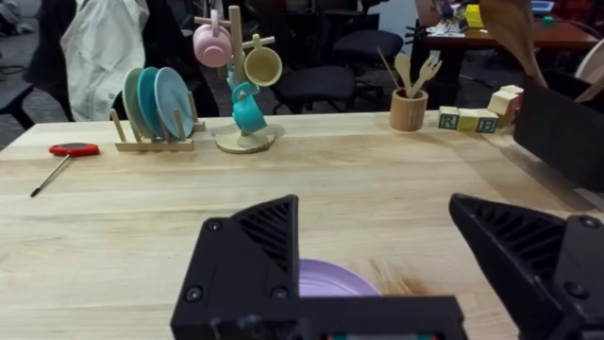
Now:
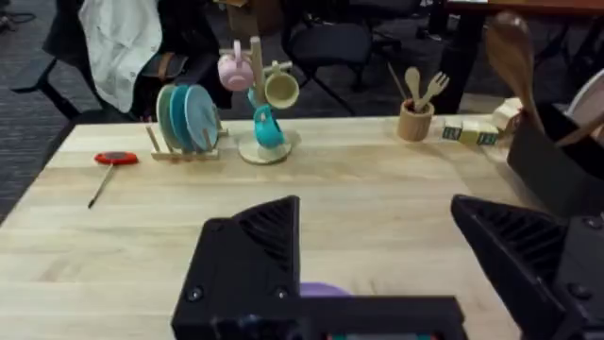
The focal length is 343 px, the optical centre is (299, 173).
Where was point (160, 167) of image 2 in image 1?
[125, 158]
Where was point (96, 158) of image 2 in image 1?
[51, 149]
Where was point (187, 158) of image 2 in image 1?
[156, 147]
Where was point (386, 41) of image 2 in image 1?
[369, 87]
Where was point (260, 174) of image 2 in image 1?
[239, 162]
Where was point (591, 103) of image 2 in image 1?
[595, 72]
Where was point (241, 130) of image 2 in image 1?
[219, 125]
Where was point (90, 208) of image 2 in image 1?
[32, 196]
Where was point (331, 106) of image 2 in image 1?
hidden
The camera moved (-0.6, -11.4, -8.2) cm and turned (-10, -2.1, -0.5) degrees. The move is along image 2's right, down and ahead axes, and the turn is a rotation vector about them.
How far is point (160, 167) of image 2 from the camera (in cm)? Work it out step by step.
Match in image 1: (125, 158)
Lens distortion: small
Without the rotation = (125, 158) rotated by (10, 2.1, 0.5) degrees = (137, 96)
Parallax in y = 96 - 167 = -71 px
Pixels from centre = 96 - 173 = -77 px
Depth = (focal length × move down - pixels from centre × move ahead) / parallax = (343 × (-11.4) - (-77) × (-8.2)) / (-71) = (-3910.2 - 631.4) / (-71) = -4541.6 / (-71) = 64.0 cm
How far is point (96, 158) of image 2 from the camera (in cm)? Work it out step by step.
Match in image 1: (51, 149)
Lens distortion: small
Without the rotation = (51, 149) rotated by (10, 2.1, 0.5) degrees = (64, 87)
Parallax in y = 87 - 158 = -71 px
Pixels from centre = 87 - 173 = -86 px
Depth = (focal length × move down - pixels from centre × move ahead) / parallax = (343 × (-11.4) - (-86) × (-8.2)) / (-71) = (-3910.2 - 705.2) / (-71) = -4615.4 / (-71) = 65.0 cm
